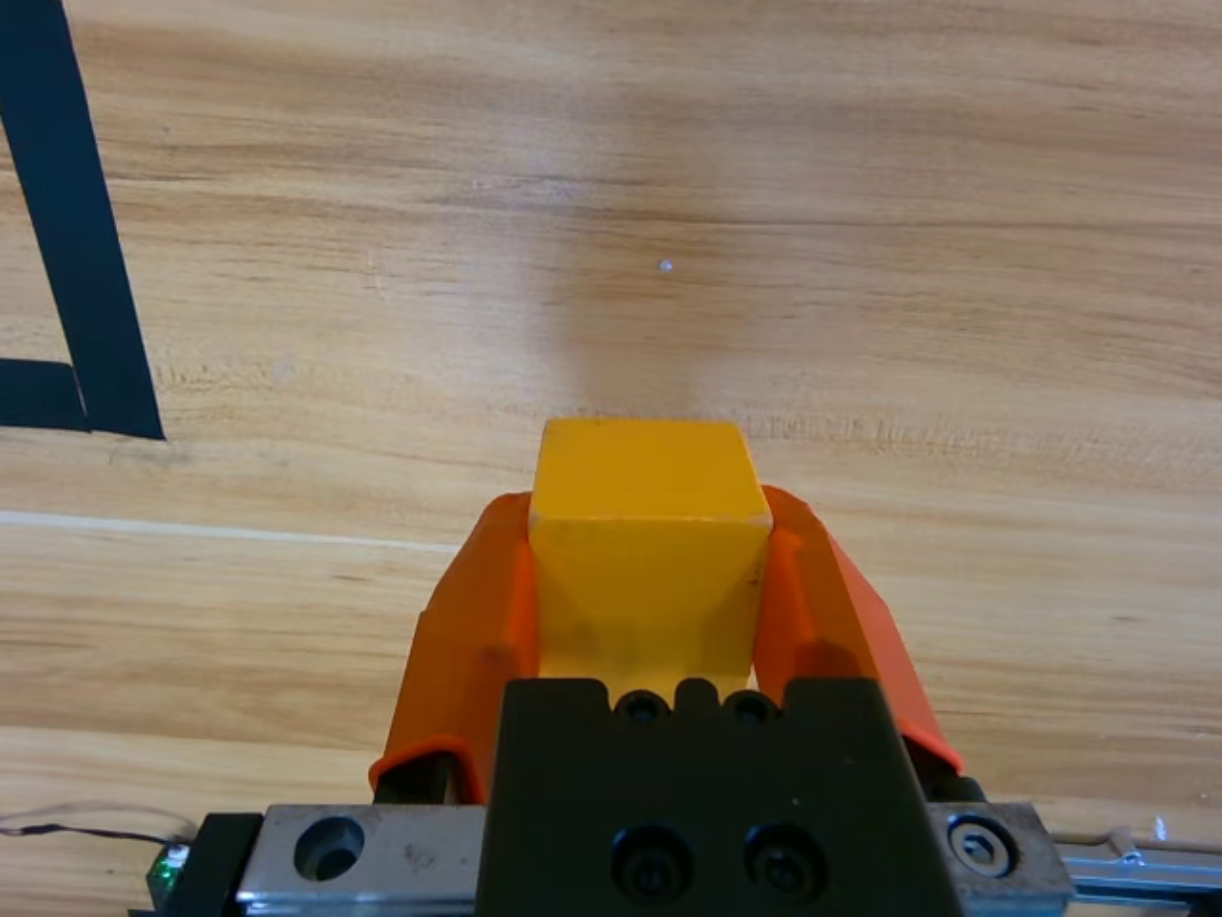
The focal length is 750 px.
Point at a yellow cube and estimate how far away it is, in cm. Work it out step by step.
Pixel: (652, 520)
Edges: (535, 559), (764, 559)
Size in the image = 764 - 535 = 229 px
Actual size: about 3.9 cm
Distance = focal length * actual size / size in the image = 750 * 3.9 / 229 = 12.8 cm
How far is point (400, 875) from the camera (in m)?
0.073
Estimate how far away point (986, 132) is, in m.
0.161
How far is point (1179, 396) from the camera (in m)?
0.191
